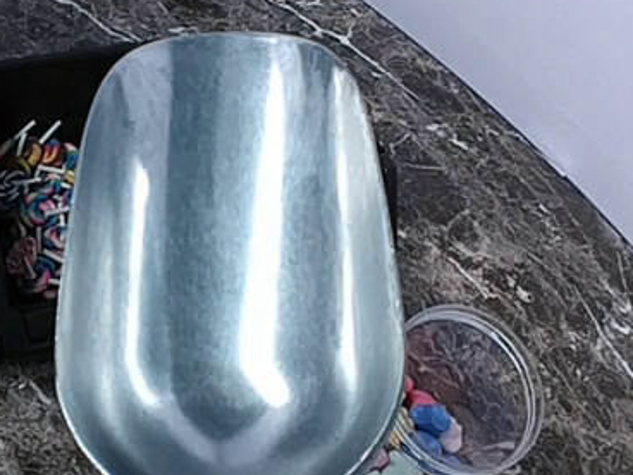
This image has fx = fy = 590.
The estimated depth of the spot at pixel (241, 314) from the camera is 11.2 cm.
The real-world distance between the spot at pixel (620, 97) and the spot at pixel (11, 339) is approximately 54.0 cm.
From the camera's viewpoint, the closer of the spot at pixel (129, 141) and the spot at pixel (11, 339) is the spot at pixel (129, 141).
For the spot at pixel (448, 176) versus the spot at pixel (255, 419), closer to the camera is the spot at pixel (255, 419).
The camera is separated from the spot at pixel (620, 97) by 50.8 cm.
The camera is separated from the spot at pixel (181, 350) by 10.6 cm.
